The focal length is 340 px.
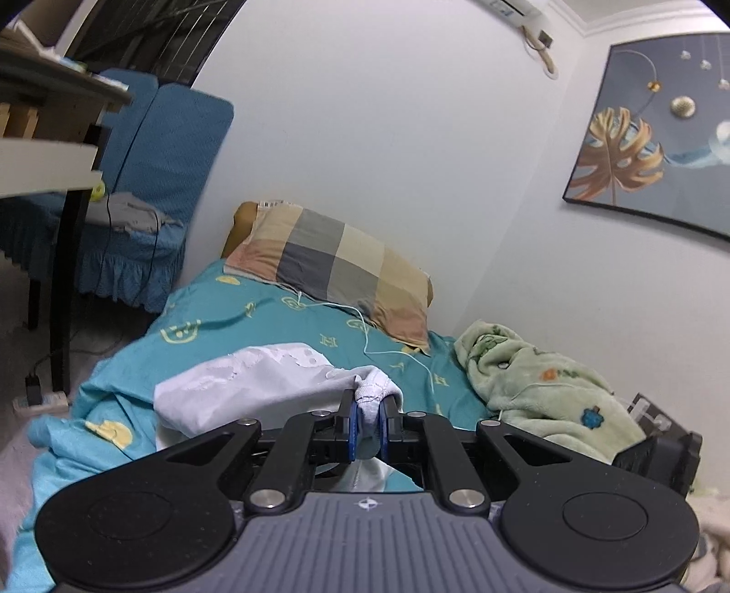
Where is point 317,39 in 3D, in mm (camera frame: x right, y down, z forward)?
(-204, -1124, 1020)

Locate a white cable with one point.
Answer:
[365,329]

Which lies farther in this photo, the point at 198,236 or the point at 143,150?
the point at 198,236

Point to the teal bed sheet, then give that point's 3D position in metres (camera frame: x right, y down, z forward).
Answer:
[283, 319], at (-0.193, 0.002, 0.767)

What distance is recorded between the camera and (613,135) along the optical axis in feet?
3.058

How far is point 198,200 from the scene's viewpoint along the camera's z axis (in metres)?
1.163

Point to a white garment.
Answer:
[256,388]

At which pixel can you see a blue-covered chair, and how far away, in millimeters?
(151, 183), 1022 millimeters

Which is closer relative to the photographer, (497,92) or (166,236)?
(166,236)

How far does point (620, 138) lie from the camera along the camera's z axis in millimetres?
898

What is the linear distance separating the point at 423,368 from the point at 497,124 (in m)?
1.158

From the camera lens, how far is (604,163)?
38.40 inches

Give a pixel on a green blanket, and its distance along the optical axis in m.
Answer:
(539, 388), 0.651 m

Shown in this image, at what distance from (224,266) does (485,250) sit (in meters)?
1.119

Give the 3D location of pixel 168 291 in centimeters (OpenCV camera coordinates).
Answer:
(-60.4, -8.4, 90.8)

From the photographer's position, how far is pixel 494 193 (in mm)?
1394

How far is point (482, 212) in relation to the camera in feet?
4.648

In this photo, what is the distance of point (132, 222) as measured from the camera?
76.9cm

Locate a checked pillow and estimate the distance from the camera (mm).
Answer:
[333, 274], 1080 mm

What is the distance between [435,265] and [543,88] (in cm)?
109.7

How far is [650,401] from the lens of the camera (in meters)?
0.660

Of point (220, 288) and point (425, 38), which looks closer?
point (220, 288)

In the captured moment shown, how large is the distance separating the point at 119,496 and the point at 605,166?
146.3 centimetres
